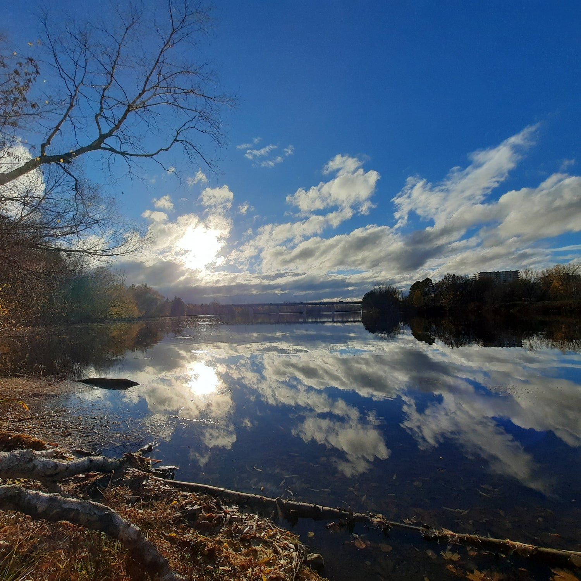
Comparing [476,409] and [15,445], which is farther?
[476,409]

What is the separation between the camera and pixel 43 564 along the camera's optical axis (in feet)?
9.34

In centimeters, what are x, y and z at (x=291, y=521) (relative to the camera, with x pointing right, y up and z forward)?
(1, -326, 458)

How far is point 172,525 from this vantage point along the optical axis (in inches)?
160

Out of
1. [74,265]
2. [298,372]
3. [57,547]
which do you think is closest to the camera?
[57,547]

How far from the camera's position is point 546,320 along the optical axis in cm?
5403

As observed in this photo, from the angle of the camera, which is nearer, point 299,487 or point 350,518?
point 350,518

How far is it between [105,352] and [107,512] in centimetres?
2622

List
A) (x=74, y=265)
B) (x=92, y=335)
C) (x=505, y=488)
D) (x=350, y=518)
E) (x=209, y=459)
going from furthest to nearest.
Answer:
(x=92, y=335), (x=74, y=265), (x=209, y=459), (x=505, y=488), (x=350, y=518)

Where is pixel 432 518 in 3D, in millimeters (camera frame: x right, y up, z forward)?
(2019, -3245, 4641)

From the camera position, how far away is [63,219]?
731cm

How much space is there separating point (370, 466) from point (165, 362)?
54.0 feet

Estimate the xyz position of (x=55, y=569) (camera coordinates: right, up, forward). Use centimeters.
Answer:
(-204, -243, 283)

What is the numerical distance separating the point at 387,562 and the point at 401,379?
10.6 meters

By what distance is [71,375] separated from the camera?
16297 mm

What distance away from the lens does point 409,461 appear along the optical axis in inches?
253

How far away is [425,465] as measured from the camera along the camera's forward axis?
6230 millimetres

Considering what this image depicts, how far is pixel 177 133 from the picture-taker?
29.5 ft

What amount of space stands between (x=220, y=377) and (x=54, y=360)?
45.0 ft

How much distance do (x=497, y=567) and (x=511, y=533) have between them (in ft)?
2.65

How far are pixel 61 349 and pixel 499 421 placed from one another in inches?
1223

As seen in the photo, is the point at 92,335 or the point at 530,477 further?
the point at 92,335

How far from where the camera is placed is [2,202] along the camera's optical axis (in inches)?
253
